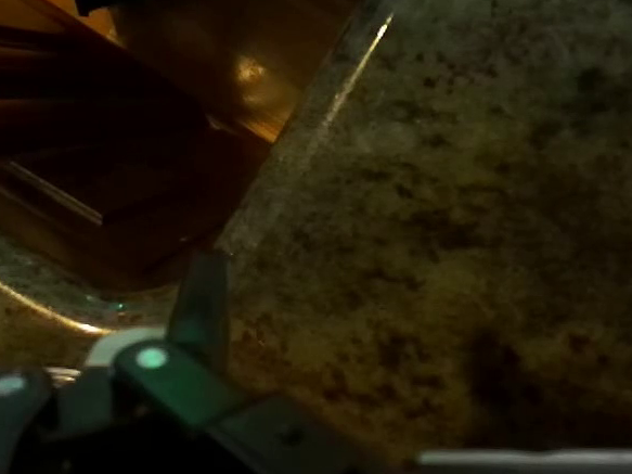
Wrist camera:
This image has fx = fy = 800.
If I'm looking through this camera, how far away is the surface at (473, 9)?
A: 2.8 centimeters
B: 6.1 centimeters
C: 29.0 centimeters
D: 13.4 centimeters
C
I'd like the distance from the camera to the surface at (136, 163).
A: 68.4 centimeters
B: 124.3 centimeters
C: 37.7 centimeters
A
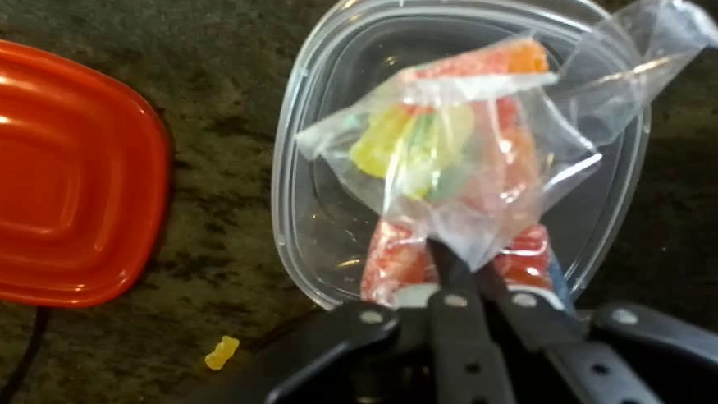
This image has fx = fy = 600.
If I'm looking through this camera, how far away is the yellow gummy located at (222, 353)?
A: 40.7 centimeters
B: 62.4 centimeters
A
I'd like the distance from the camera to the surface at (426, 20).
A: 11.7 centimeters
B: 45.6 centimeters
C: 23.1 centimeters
C
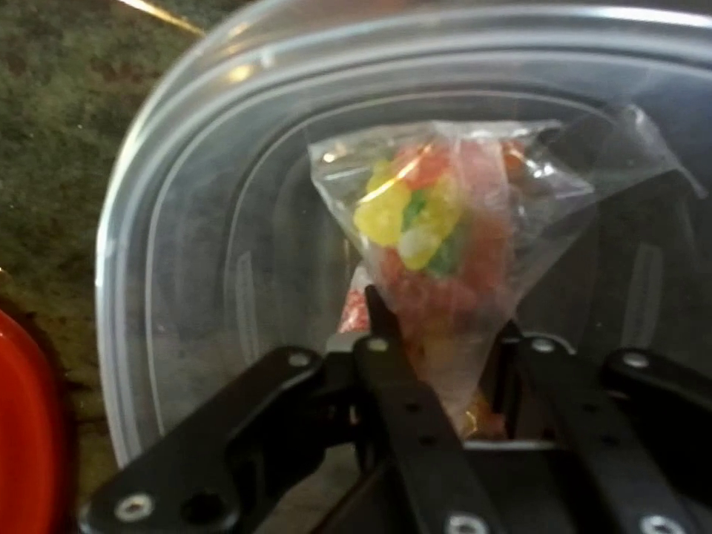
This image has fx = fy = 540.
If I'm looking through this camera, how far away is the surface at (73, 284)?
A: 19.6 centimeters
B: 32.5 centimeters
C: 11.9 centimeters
A
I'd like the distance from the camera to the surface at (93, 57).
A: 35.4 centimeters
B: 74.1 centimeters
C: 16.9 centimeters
C
